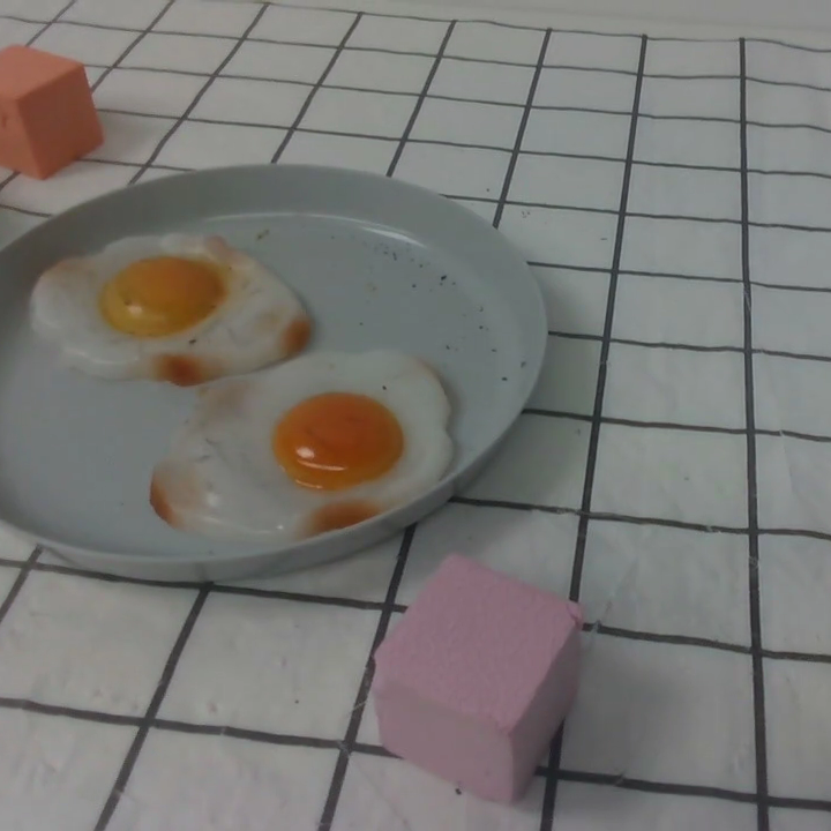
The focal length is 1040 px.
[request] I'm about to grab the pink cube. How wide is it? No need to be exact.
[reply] 44mm.
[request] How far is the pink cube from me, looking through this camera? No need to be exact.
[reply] 219mm.
